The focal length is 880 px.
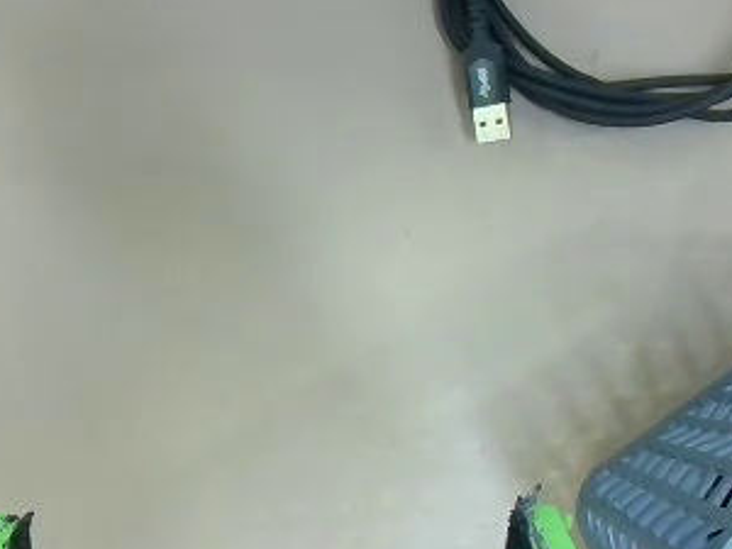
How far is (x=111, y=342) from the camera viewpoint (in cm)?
30.1

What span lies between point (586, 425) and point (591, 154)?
0.10 m

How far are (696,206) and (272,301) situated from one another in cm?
16.6

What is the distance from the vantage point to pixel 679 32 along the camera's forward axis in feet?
1.07

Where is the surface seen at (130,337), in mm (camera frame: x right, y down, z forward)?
(-82, 22, 301)

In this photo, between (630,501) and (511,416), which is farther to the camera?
(511,416)

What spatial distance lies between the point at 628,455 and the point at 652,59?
150 millimetres

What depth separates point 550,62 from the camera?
315 millimetres

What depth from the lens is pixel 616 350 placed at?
1.048ft

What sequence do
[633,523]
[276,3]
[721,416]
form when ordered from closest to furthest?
[633,523] < [721,416] < [276,3]

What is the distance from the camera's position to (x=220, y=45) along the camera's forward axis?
0.31 meters

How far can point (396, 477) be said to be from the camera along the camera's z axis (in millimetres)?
309

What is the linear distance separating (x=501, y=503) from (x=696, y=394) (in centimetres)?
8.7

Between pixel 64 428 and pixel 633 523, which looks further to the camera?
pixel 64 428

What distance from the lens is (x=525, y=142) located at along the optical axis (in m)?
0.32

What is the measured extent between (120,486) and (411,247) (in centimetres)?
13.4

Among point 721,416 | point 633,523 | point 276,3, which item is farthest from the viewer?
point 276,3

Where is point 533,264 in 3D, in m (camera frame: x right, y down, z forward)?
(0.061, -0.004, 0.317)

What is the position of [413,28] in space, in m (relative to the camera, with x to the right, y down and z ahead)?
(0.018, -0.090, 0.316)

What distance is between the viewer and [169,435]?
30.2 cm

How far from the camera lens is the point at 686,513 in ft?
0.74

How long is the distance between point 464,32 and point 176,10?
0.10 m

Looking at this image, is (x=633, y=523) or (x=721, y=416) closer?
(x=633, y=523)
